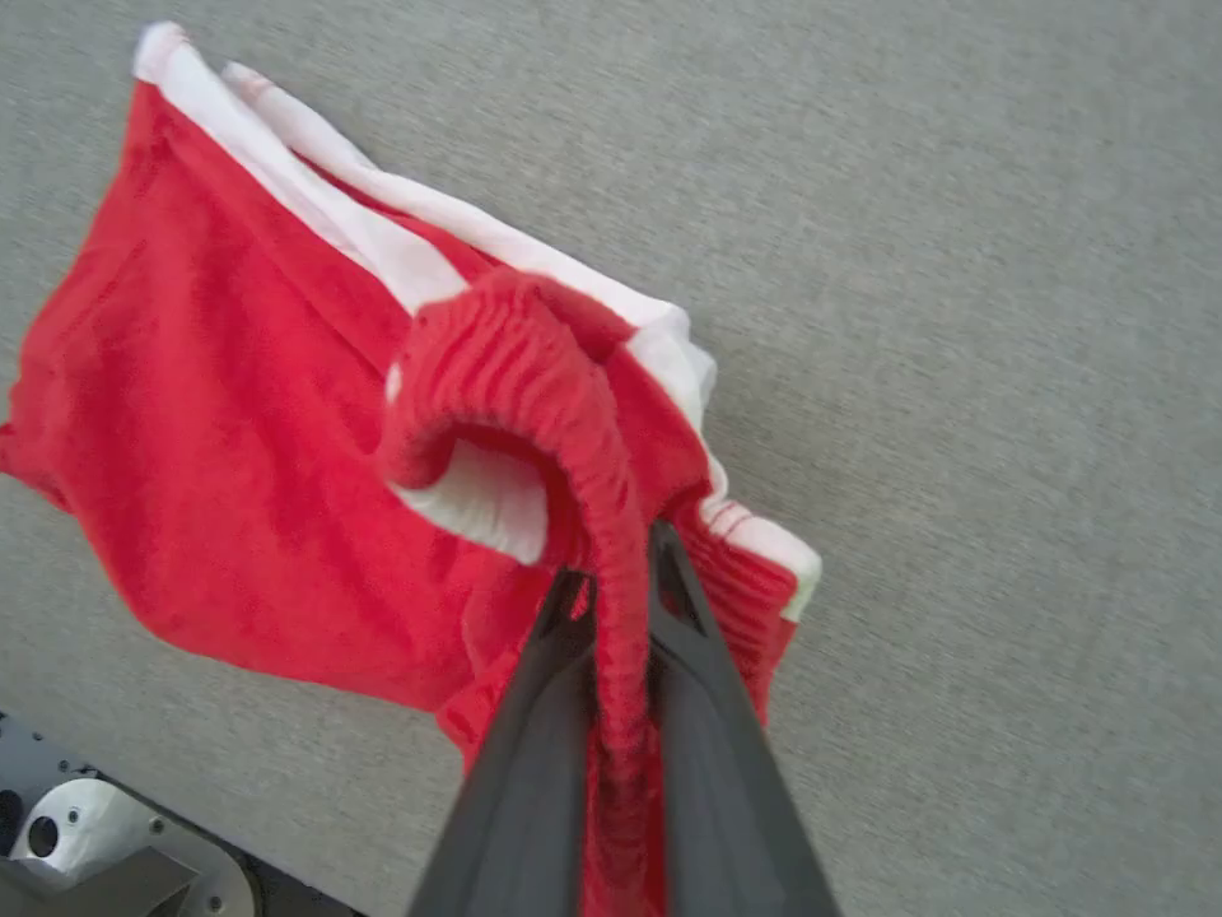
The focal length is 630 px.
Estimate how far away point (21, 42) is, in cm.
22.2
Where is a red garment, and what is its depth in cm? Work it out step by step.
Location: (358, 409)
Edges: (287, 677), (532, 239)
Size in pixels = √((532 − 287)² + (677 − 239)²) = 502 px
Physical size ≈ 15.3 cm
Distance from the camera = focal length × physical size / size in pixels = 630 × 15.3 / 502 = 19.2 cm
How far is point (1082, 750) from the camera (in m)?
0.191
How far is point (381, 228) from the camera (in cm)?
18.5
